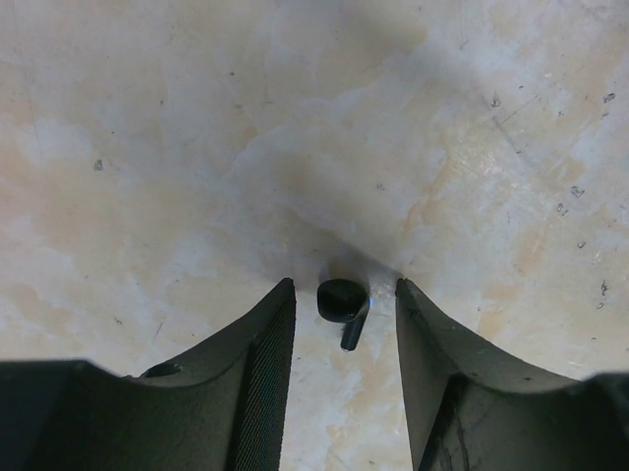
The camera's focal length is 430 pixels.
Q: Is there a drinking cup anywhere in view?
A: No, there's no cup in view.
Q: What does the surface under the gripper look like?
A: Beige, stone-like, with tan patches and dark pits.
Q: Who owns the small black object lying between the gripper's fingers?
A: Can't tell from the photo.
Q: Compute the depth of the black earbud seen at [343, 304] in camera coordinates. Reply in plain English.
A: The depth is 14.7 centimetres.
